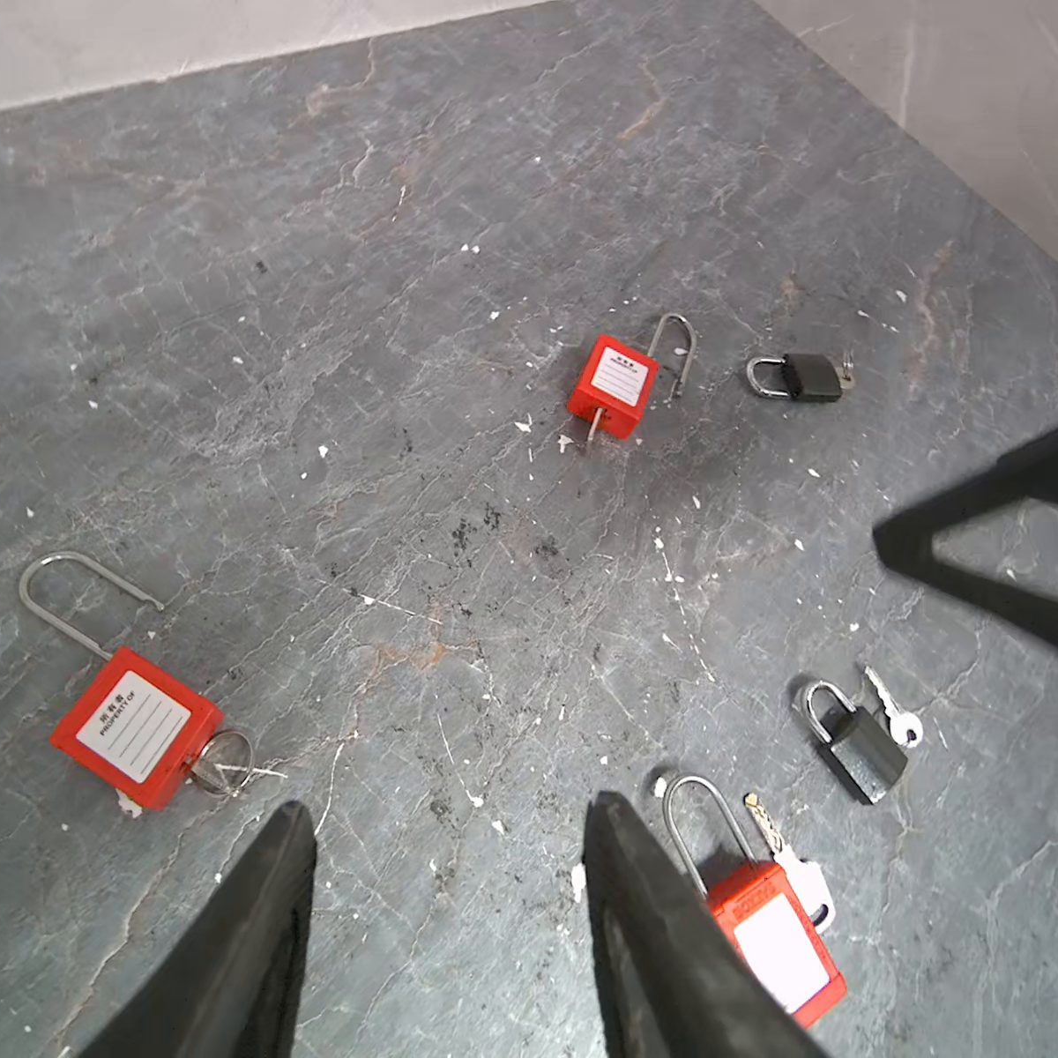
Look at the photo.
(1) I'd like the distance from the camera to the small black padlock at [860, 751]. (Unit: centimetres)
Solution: 28 cm
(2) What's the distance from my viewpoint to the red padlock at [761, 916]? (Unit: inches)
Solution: 9 in
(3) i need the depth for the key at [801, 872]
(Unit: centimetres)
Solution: 26 cm
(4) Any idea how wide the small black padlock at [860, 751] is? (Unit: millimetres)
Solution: 33 mm
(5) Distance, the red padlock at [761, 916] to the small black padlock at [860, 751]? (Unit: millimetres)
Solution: 93 mm
